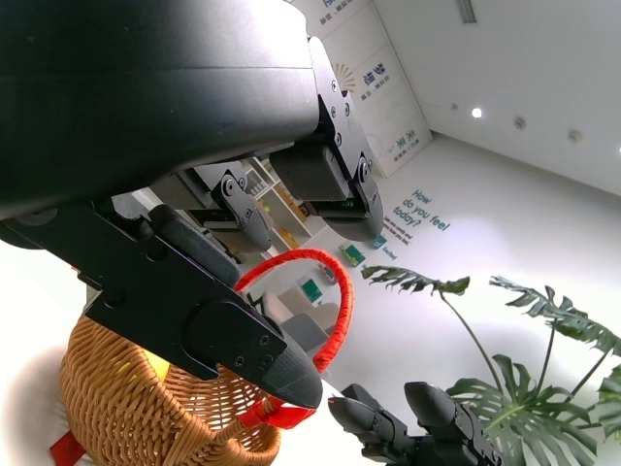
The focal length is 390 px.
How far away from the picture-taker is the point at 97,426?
0.228 meters

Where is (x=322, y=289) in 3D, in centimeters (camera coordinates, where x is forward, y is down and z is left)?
(390.8, 57.5, -7.0)

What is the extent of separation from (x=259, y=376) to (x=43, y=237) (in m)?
0.060

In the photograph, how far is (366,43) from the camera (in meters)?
3.697

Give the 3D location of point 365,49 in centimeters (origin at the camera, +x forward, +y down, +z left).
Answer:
(371.9, -178.0, -48.2)

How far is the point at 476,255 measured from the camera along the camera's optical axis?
3.138 m

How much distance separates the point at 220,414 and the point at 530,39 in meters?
2.932

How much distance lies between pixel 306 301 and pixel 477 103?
2382 millimetres

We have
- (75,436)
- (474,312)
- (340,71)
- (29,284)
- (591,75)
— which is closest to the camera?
(75,436)

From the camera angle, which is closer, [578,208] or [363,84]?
[578,208]

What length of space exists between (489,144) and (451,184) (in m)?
0.508

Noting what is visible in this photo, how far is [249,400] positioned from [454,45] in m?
3.385

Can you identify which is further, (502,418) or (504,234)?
(504,234)

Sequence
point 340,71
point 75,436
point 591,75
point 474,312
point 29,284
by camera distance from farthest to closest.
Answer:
point 340,71
point 474,312
point 591,75
point 29,284
point 75,436

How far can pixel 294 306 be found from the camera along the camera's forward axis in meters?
3.759

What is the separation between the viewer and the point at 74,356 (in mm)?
242

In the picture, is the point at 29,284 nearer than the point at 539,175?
Yes

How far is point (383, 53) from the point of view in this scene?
3.805 m

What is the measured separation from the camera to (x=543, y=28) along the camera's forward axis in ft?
7.655

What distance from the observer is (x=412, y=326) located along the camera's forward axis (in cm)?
306.3

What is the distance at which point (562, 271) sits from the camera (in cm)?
270.5

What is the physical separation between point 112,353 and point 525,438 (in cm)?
169.3

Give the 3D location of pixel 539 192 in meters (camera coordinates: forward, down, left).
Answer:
(3.183, -0.337, -1.861)
